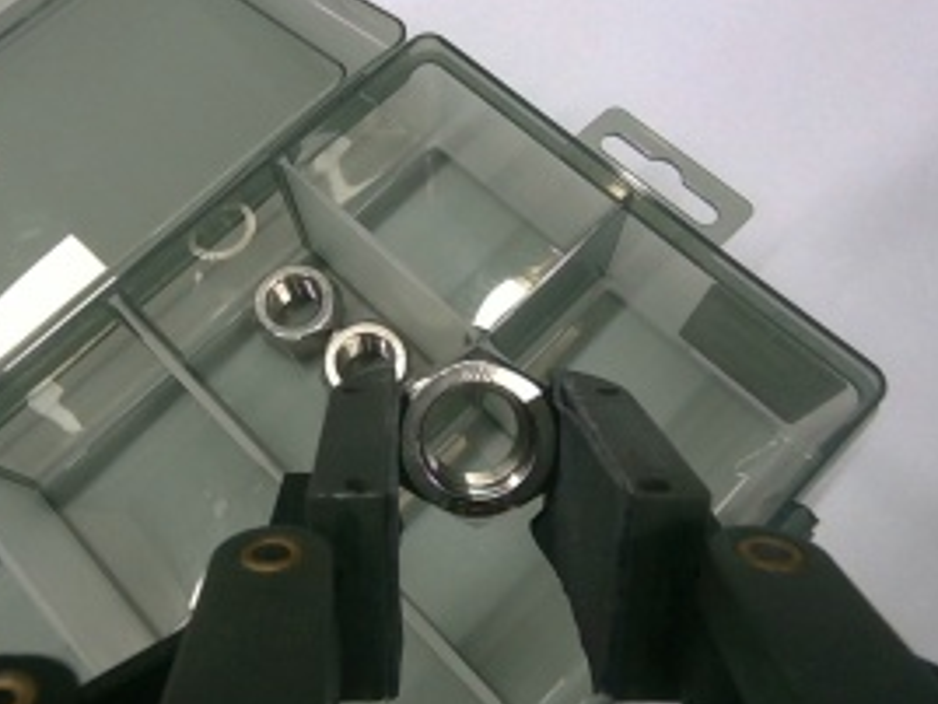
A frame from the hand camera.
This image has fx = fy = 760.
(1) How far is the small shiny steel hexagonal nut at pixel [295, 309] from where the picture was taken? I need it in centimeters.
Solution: 19.9 cm.
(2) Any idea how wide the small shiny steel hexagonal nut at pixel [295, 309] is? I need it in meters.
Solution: 0.021 m.
